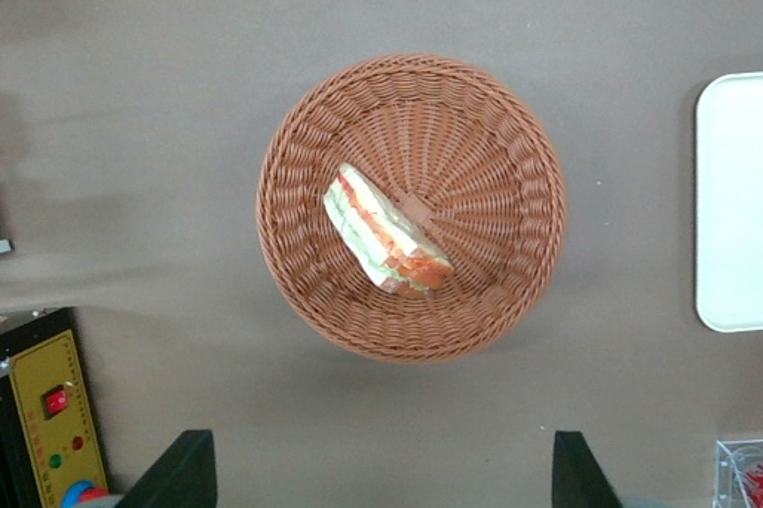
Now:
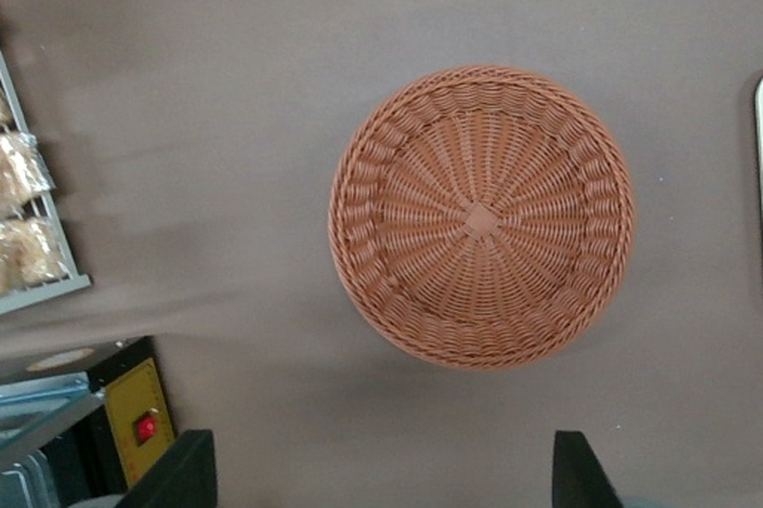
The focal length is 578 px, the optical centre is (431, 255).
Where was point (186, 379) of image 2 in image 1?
[106, 354]
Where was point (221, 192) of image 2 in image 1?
[152, 164]
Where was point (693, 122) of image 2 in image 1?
[634, 128]
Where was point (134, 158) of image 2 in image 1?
[62, 122]
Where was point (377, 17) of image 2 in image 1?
out of view
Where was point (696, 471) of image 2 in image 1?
[616, 476]
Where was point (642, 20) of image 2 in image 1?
[589, 21]
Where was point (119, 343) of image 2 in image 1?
[35, 313]
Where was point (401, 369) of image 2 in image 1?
[327, 357]
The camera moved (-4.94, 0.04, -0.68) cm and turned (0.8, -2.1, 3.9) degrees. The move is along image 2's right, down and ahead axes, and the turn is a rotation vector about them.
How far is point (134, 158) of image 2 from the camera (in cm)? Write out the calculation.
In image 1: (62, 122)
Lens distortion: small
Without the rotation = (62, 122) rotated by (-0.8, 2.1, -3.9) degrees = (84, 157)
Disparity in x = 84 − 134 = -50 px
Pixels from centre = 84 − 431 = -347 px
Depth = (focal length × move right − pixels from centre × move ahead) / disparity = (578 × (-4.94) − (-347) × (-0.68)) / (-50) = (-2855.32 − 235.96) / (-50) = -3091.28 / (-50) = 61.8 cm
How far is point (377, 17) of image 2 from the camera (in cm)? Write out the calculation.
In image 1: out of view, so can't triangulate
Depth ≈ 57.9 cm
